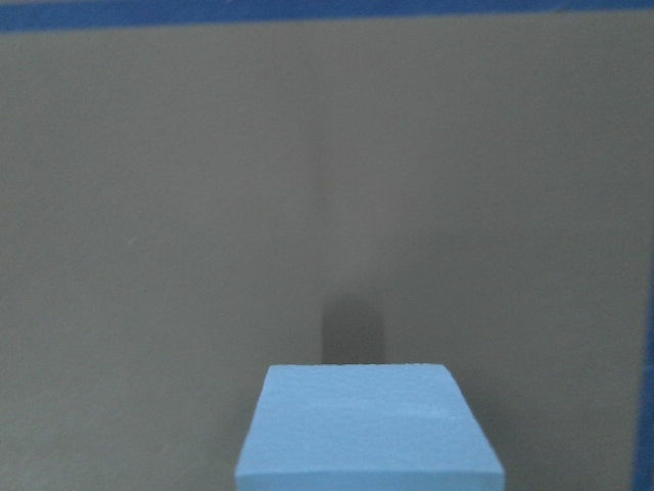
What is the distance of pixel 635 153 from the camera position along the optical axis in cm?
17.1

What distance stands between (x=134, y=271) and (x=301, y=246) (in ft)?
0.209

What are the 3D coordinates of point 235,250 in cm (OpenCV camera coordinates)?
(-3.4, 0.1, 17.7)

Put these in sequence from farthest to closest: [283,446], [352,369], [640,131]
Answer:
[640,131], [352,369], [283,446]

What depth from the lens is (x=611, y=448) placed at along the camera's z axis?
0.614ft

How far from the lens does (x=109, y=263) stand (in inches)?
7.01

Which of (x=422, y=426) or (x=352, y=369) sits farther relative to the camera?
(x=352, y=369)

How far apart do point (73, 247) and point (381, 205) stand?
0.116m

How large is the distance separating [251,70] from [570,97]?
0.373 feet

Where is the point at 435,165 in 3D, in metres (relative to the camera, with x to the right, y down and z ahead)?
(0.039, -0.030, 0.172)

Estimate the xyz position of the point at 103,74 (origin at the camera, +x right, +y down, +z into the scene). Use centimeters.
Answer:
(-7.9, -6.2, 16.9)

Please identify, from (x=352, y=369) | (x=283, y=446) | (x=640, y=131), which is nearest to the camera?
(x=283, y=446)

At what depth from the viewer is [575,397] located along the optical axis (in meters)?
0.184

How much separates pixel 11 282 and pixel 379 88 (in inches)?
6.12

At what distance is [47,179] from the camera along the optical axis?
17.4 centimetres

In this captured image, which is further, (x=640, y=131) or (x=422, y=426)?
(x=640, y=131)

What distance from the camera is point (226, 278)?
0.178 metres

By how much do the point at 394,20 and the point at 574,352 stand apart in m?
0.140

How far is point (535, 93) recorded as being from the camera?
0.168 meters

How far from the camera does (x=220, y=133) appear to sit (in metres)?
0.171

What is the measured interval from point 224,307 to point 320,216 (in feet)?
0.165

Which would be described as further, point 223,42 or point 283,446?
point 223,42

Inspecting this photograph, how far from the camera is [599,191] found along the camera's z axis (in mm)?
173
